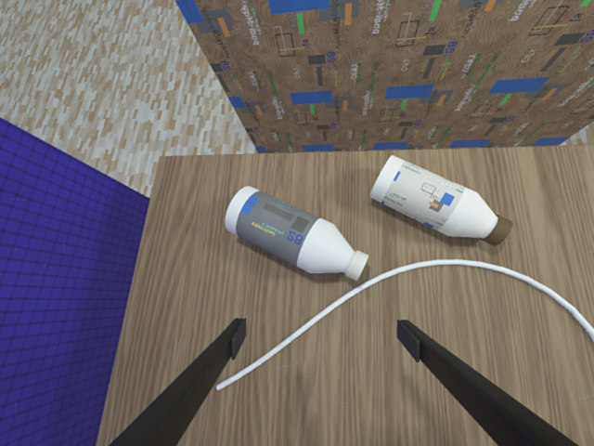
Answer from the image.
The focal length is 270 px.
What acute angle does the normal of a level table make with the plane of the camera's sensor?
About 72 degrees.
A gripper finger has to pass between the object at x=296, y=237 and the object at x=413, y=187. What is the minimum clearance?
About 5.5 cm.
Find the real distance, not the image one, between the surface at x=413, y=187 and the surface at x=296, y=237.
About 13.1 cm.
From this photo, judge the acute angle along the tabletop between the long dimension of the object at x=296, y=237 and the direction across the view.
About 28 degrees.
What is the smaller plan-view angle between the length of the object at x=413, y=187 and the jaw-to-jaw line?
About 32 degrees.
